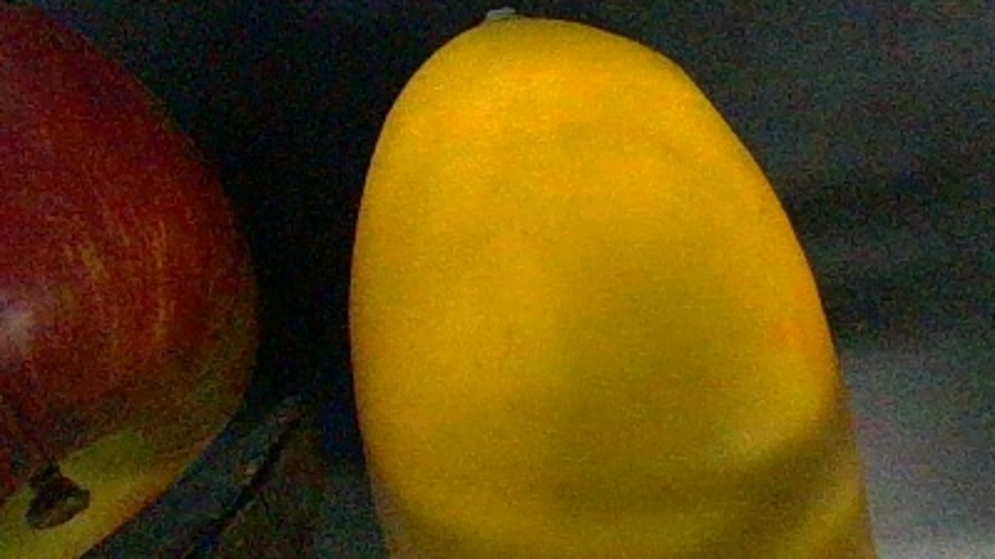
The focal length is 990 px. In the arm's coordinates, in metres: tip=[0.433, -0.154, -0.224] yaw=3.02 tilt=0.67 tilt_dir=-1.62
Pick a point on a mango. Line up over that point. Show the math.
Mango: pixel (575, 316)
Going straight down, the gripper lands at: (700, 424)
Gap right in the image ≈ -0.012 m
Gap up in the image ≈ 0.011 m
Image right, in the arm's axes = (cos(yaw), sin(yaw)) = (cos(3.02), sin(3.02)) = (-0.993, 0.121)
Image up, in the arm's axes = (-sin(yaw), cos(yaw)) = (-0.121, -0.993)
Move = gap right · image right + gap up · image up = -0.012 · (-0.993, 0.121) + 0.011 · (-0.121, -0.993) = (0.011, -0.012) m
Goal = tip + move = (0.433, -0.154) + (0.011, -0.012) = (0.444, -0.166) m
Distance to move = √(0.011² + (-0.012)²) = 0.016 m
Lined up before the move (within 0.02 m)? 0.016 < 0.02, so yes
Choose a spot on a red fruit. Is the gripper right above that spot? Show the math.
Red fruit: pixel (1, 316)
Going straight down, the gripper lands at: (700, 424)
Gap right in the image ≈ -0.067 m
Gap up in the image ≈ 0.010 m
Image right, in the arm's axes = (cos(yaw), sin(yaw)) = (cos(3.02), sin(3.02)) = (-0.993, 0.121)
Image up, in the arm's axes = (-sin(yaw), cos(yaw)) = (-0.121, -0.993)
Move = gap right · image right + gap up · image up = -0.067 · (-0.993, 0.121) + 0.010 · (-0.121, -0.993) = (0.065, -0.018) m
Goal = tip + move = (0.433, -0.154) + (0.065, -0.018) = (0.498, -0.172) m
Distance to move = √(0.065² + (-0.018)²) = 0.067 m
Lined up (within 0.02 m)? 0.067 ≥ 0.02, so no
